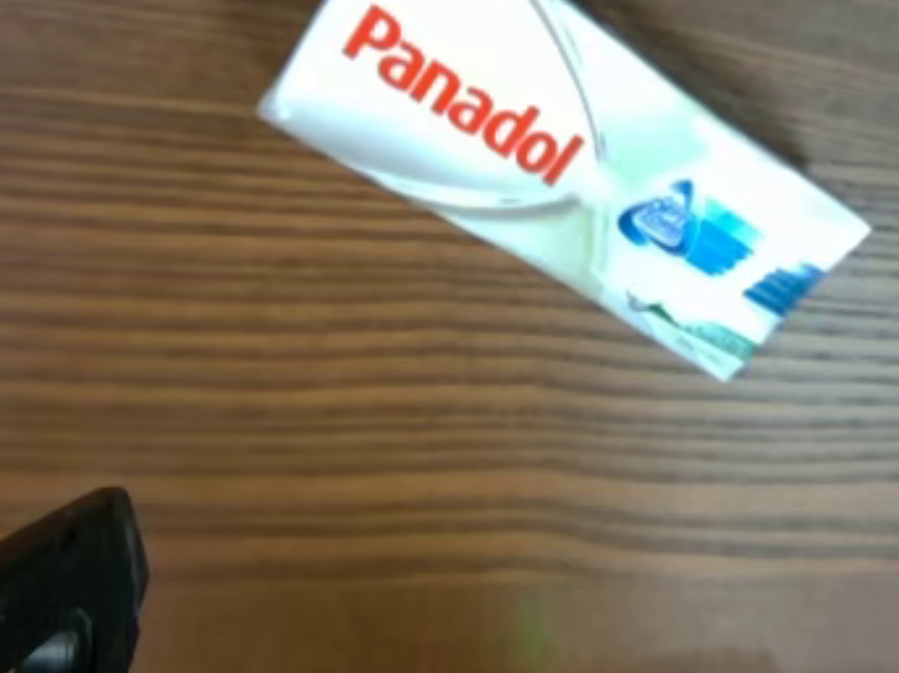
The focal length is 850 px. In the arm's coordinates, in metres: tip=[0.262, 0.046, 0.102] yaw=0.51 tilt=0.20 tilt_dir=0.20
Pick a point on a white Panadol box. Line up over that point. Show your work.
White Panadol box: at (459, 85)
Spot straight below the gripper: (491, 196)
Error right in the image ≈ -0.005 m
Error up in the image ≈ 0.024 m
Image right, in the arm's axes = (cos(yaw), sin(yaw)) = (cos(0.51), sin(0.51)) = (0.873, 0.488)
Image up, in the arm's axes = (-sin(yaw), cos(yaw)) = (-0.488, 0.873)
Move = error right × image right + error up × image up = -0.005 × (0.873, 0.488) + 0.024 × (-0.488, 0.873) = (-0.016, 0.019) m
Target = tip + move = (0.262, 0.046) + (-0.016, 0.019) = (0.246, 0.065) m
Distance to move = √((-0.016)² + 0.019²) = 0.025 m
Already lined up (within 0.02 m)? 0.025 ≥ 0.02, so no
